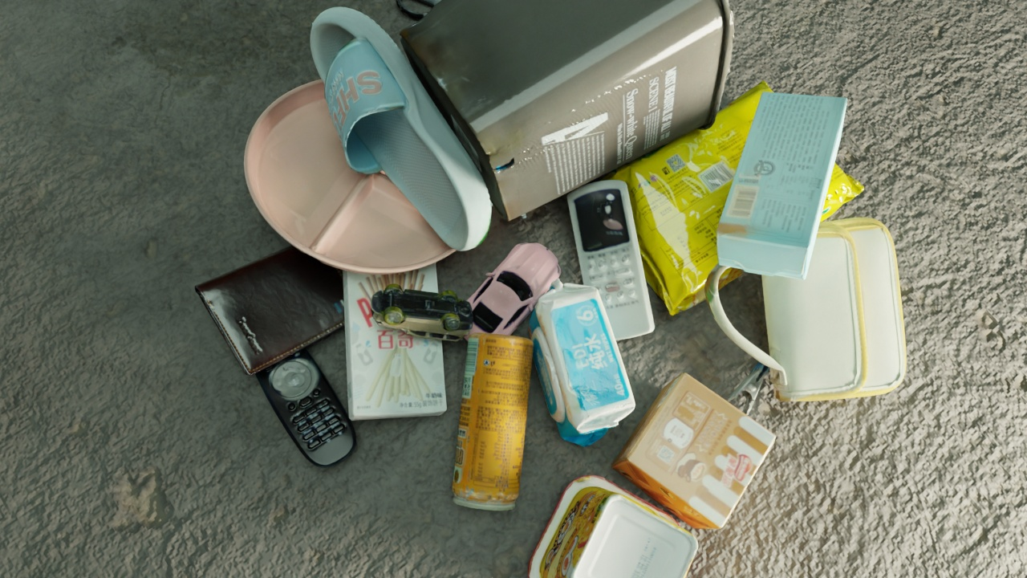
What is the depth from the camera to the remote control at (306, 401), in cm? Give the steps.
Opposite edges: (280, 361), (340, 461)
True size across the view ~ 10.5 cm
Size in pixels = sqrt((340 - 280)**2 + (461 - 361)**2) = 117 px
Focal length ~ 740 px
Distance = focal length * true size / size in pixels = 740 * 10.5 / 117 = 66.4 cm
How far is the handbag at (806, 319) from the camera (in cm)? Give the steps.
Opposite edges: (709, 308), (903, 308)
True size across the view ~ 17.5 cm
Size in pixels = 903 - 709 = 194 px
Distance = focal length * true size / size in pixels = 740 * 17.5 / 194 = 66.8 cm
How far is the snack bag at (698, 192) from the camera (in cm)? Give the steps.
Opposite edges: (653, 290), (841, 167)
True size across the view ~ 22.3 cm
Size in pixels = sqrt((841 - 653)**2 + (290 - 167)**2) = 225 px
Distance = focal length * true size / size in pixels = 740 * 22.3 / 225 = 73.3 cm
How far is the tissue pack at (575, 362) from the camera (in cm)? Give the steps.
Opposite edges: (555, 283), (601, 437)
True size across the view ~ 14.2 cm
Size in pixels = sqrt((601 - 555)**2 + (437 - 283)**2) = 161 px
Distance = focal length * true size / size in pixels = 740 * 14.2 / 161 = 65.3 cm
